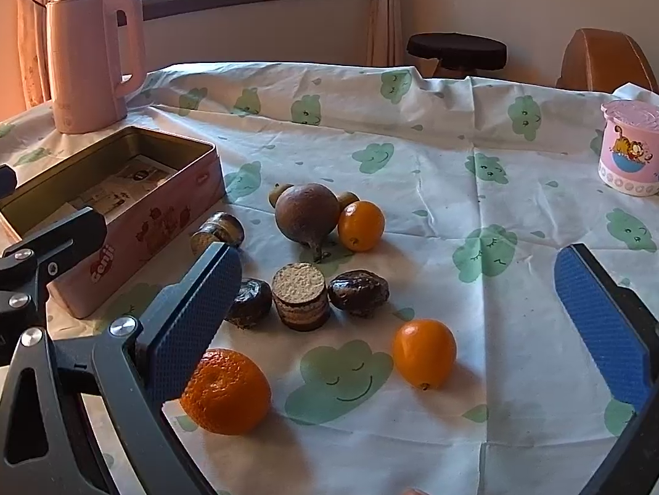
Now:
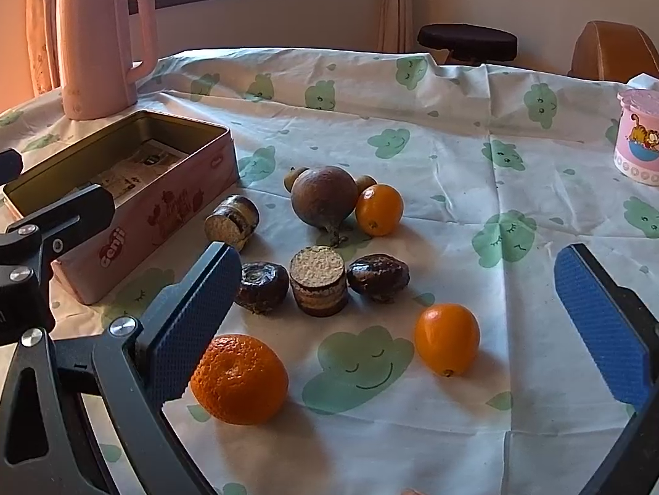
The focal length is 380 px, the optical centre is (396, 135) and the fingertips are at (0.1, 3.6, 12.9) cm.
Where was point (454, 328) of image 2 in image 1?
[431, 342]
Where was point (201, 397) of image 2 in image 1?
[188, 408]
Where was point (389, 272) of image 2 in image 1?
[368, 288]
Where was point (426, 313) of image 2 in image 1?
[404, 328]
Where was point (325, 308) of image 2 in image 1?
[307, 323]
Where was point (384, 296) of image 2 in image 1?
[363, 311]
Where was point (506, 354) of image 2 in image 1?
[483, 367]
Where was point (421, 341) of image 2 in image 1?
[399, 355]
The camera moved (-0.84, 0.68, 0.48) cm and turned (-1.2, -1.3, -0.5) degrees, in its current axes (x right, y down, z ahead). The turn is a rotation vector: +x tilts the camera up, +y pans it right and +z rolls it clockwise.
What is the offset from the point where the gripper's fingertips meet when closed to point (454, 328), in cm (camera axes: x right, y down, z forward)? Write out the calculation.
In image 1: (431, 342)
Lens distortion: too large to triangulate
Depth by eye ≈ 16.6 cm
Right of the camera ≈ 2.8 cm
Down from the camera ≈ 9.3 cm
From the fingertips = (right, down, depth) − fingertips = (2.8, 9.3, 16.6) − (0.1, 3.6, 12.9) = (2.7, 5.7, 3.7) cm
Between the fingers? no
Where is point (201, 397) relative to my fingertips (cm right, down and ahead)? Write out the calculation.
In image 1: (188, 408)
Lens distortion: too large to triangulate
Depth by eye ≈ 11.8 cm
Right of the camera ≈ -8.4 cm
Down from the camera ≈ 11.2 cm
From the fingertips = (right, down, depth) − fingertips = (-8.4, 11.2, 11.8) − (0.1, 3.6, 12.9) = (-8.5, 7.6, -1.1) cm
Between the fingers? no
